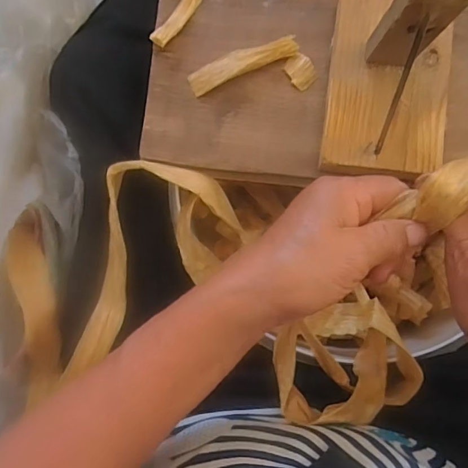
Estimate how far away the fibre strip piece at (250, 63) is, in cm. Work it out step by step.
Endpoints: (190, 85), (294, 39)
Real size ≈ 9.2 cm
Size in pixels = √((294 − 190)² + (85 − 39)²) = 114 px
Focal length ≈ 450 px
Depth = focal length × real size / size in pixels = 450 × 9.2 / 114 = 36.3 cm
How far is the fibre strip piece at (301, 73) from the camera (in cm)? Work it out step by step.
Endpoints: (290, 57), (308, 87)
Real size ≈ 2.8 cm
Size in pixels = √((308 − 290)² + (87 − 57)²) = 35 px
Depth = focal length × real size / size in pixels = 450 × 2.8 / 35 = 36.0 cm
